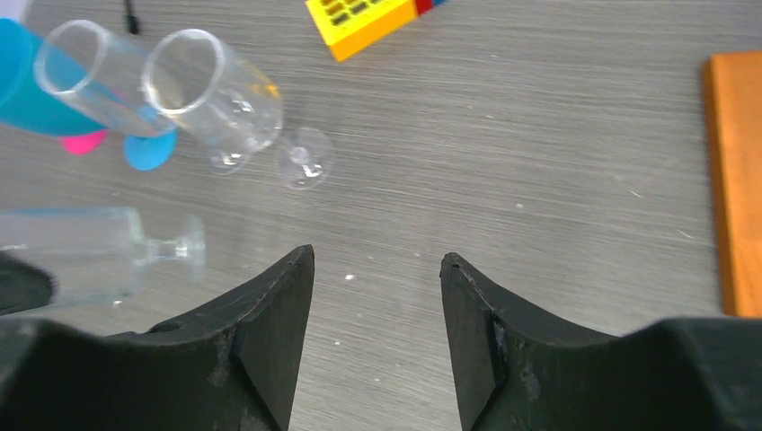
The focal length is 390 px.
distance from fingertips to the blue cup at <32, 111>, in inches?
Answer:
13.8
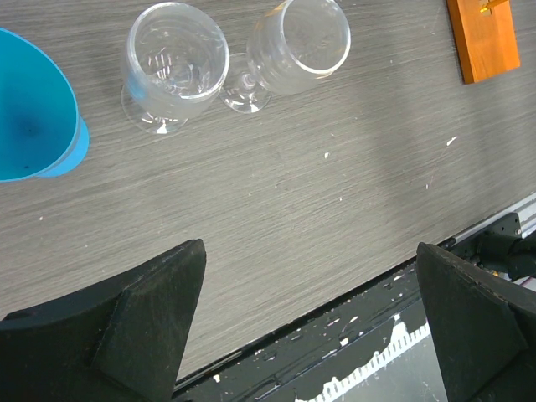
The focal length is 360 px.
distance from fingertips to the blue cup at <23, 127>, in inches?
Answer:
11.1
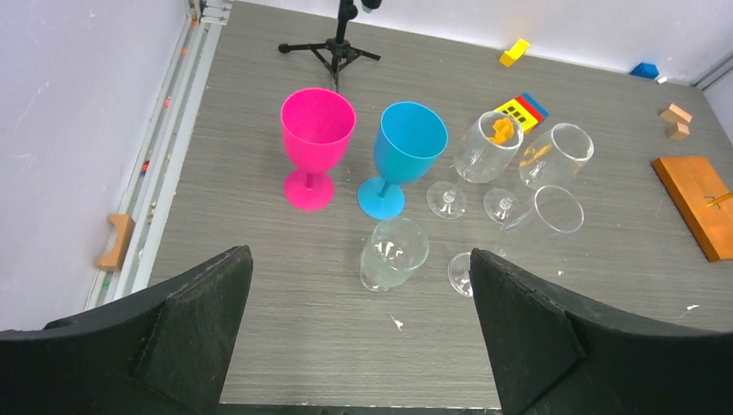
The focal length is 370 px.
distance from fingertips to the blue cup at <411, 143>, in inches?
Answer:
14.6
